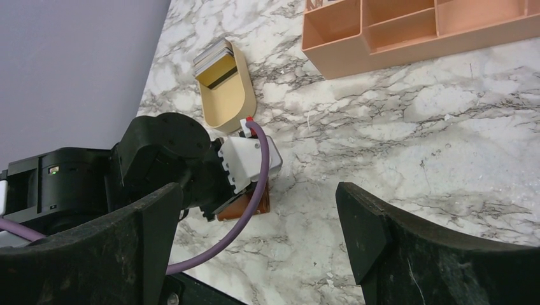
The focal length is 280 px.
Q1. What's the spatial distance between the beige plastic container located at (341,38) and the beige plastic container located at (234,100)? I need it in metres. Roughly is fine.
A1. 0.23

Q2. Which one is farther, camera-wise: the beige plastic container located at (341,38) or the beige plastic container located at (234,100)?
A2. beige plastic container located at (234,100)

